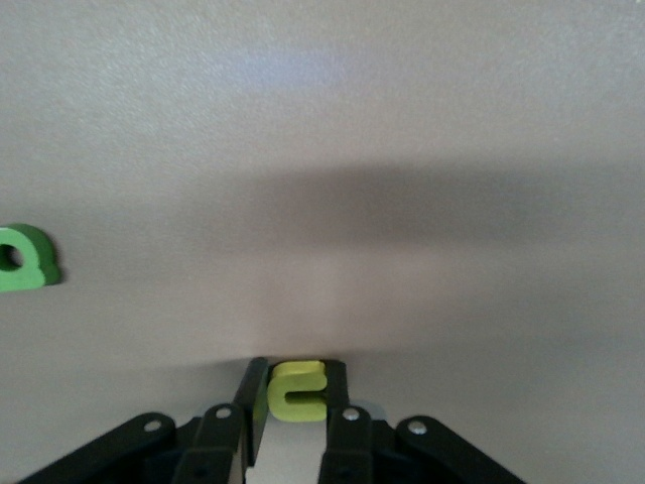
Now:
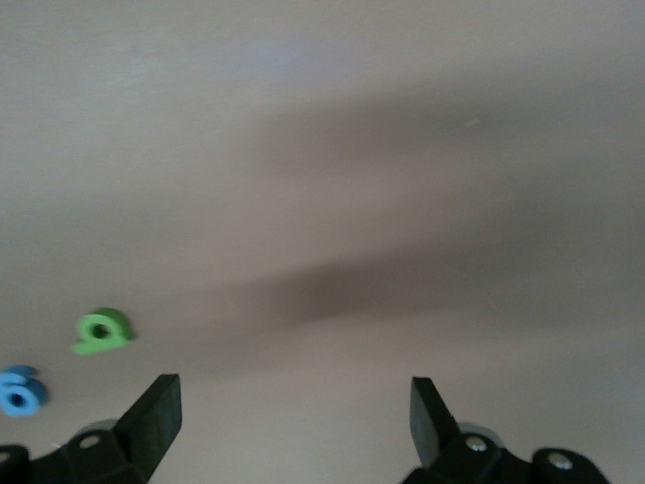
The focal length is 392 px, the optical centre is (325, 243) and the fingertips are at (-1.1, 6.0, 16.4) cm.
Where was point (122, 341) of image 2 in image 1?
[38, 281]
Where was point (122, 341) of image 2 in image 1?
[38, 281]
